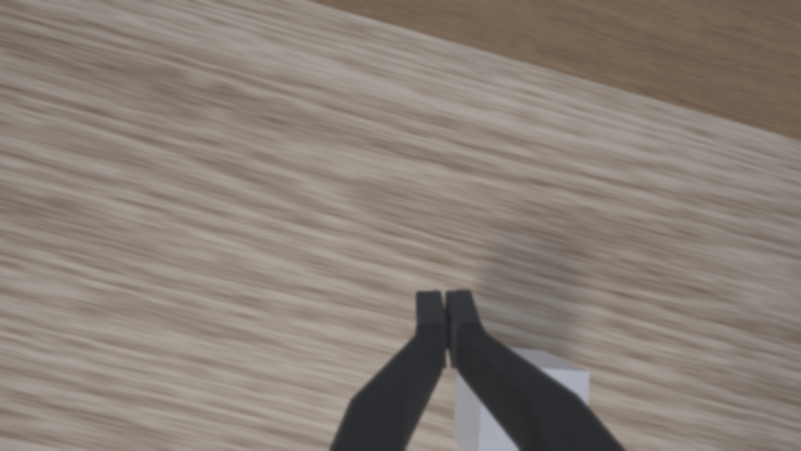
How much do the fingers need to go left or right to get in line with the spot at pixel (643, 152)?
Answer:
It's 13.1 cm to the right.
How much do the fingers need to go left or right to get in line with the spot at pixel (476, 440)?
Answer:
It's 2.0 cm to the right.
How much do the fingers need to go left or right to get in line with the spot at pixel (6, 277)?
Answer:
It's 21.1 cm to the left.
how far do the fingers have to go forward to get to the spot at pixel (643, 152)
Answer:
Approx. 13.8 cm.
